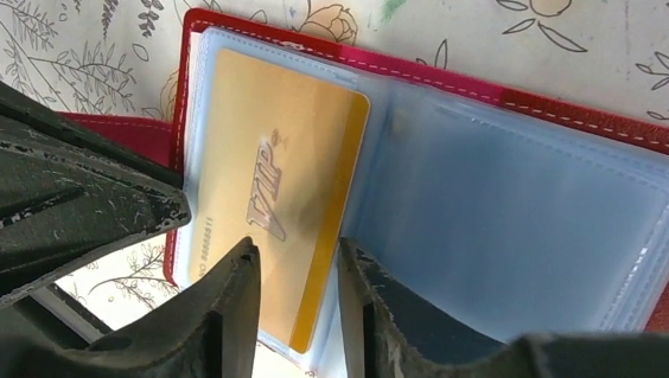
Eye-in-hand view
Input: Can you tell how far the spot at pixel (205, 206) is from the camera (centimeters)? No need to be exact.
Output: 17 cm.
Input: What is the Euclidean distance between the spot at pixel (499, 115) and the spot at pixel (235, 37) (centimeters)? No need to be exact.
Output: 8 cm.
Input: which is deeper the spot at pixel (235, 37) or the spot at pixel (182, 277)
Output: The spot at pixel (182, 277).
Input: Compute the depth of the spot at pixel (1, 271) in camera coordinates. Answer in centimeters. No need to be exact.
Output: 15 cm.
